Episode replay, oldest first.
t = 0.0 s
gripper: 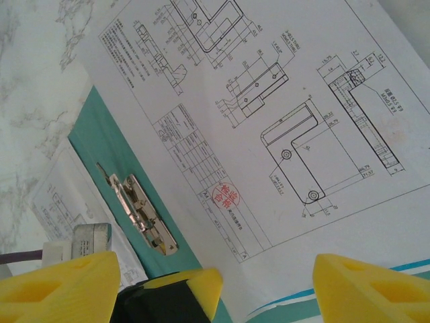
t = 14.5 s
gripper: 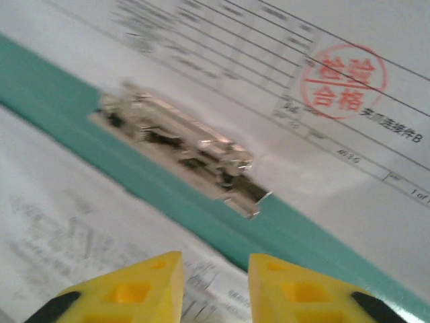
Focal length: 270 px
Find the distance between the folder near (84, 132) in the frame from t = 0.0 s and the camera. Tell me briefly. Roughly 0.330 metres.
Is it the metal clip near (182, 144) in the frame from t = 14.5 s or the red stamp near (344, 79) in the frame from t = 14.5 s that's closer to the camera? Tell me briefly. Closer: the red stamp
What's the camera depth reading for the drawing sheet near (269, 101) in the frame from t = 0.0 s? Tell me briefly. Looks like 0.196 metres.
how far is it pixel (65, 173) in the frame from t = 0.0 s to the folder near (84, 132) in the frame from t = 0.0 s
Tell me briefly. Roughly 0.088 metres.
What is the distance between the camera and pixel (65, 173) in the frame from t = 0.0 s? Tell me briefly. Looks like 0.379 metres.
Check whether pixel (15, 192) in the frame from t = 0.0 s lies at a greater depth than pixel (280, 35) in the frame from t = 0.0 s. Yes
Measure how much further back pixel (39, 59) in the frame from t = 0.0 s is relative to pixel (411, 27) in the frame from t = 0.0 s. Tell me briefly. Pixel (39, 59) in the frame from t = 0.0 s sits 0.203 metres further back.
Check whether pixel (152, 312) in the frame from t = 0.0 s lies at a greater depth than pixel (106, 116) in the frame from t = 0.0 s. No
